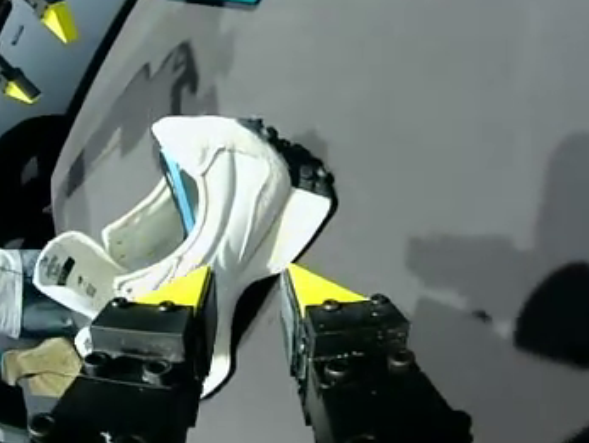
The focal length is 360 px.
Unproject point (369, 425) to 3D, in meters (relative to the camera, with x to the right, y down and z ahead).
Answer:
(0.016, 0.042, 0.064)

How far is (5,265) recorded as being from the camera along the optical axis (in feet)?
3.566

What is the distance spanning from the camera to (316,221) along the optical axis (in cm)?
25.7

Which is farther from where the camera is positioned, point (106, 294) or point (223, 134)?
point (106, 294)

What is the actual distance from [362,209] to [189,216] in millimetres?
116

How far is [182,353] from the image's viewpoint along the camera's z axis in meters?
0.078

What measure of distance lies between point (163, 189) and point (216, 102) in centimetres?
17.0

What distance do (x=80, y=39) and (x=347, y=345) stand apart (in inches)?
103.82

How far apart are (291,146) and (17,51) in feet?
8.289

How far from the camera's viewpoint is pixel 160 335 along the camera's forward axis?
0.077 metres

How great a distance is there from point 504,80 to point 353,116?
11.8 cm

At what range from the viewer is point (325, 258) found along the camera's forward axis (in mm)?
260

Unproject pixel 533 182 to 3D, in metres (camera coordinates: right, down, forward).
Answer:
(0.137, -0.013, 0.173)

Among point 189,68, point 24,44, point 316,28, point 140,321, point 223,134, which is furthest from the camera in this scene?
point 24,44

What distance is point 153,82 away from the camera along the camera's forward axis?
530mm

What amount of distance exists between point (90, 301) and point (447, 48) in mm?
309

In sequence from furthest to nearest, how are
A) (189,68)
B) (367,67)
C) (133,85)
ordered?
(133,85) > (189,68) > (367,67)

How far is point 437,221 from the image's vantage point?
0.211 metres

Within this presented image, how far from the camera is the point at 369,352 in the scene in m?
0.084

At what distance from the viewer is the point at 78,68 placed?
201.5 cm

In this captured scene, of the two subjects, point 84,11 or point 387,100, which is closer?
point 387,100

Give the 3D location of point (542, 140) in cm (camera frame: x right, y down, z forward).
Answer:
(14.6, -3.7, 17.1)
